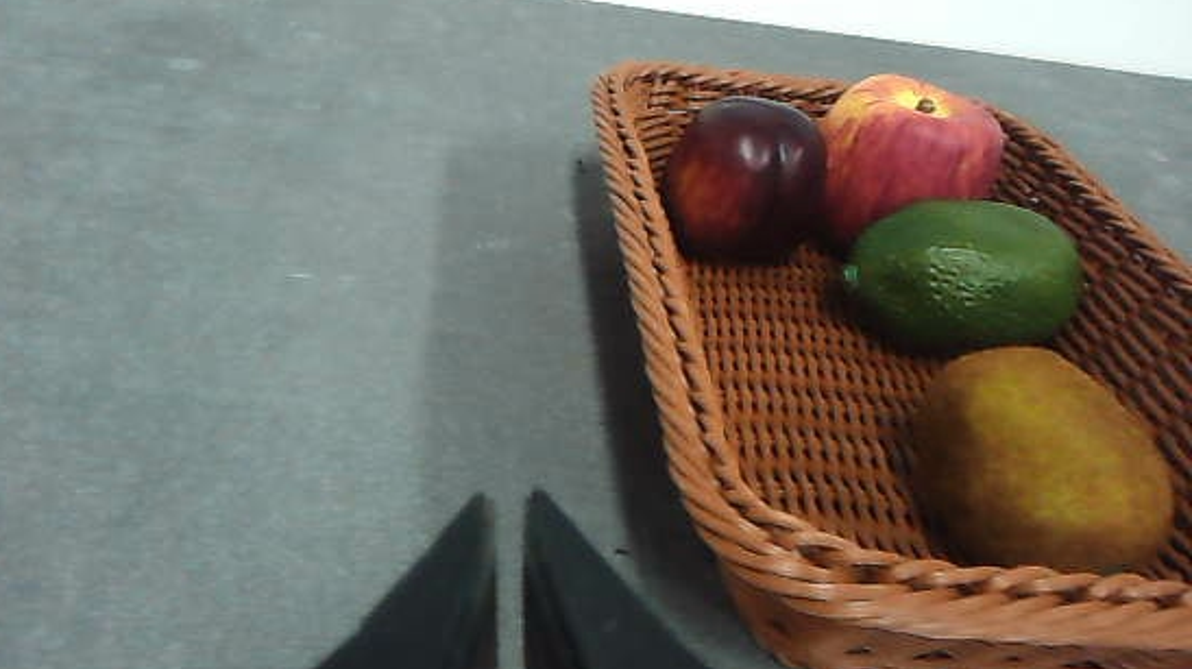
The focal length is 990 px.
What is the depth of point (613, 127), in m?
0.380
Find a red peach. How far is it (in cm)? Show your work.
Location: (909, 151)
Edge pixels: (826, 168), (993, 117)
Size in the image = sqrt((993 - 826)^2 + (168 - 117)^2) = 175 px
Actual size ≈ 6.5 cm
Depth = focal length * actual size / size in the image = 990 * 6.5 / 175 = 36.8 cm
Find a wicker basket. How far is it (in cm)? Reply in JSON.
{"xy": [670, 393], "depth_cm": 24.2}
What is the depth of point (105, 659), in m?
0.226
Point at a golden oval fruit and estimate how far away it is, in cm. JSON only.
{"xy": [1040, 458], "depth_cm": 25.4}
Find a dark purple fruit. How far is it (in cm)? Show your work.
Location: (746, 177)
Edge pixels: (744, 96), (744, 260)
Size in the image = 260 - 96 = 164 px
Actual size ≈ 6.3 cm
Depth = focal length * actual size / size in the image = 990 * 6.3 / 164 = 38.0 cm
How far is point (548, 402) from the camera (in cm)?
32.4
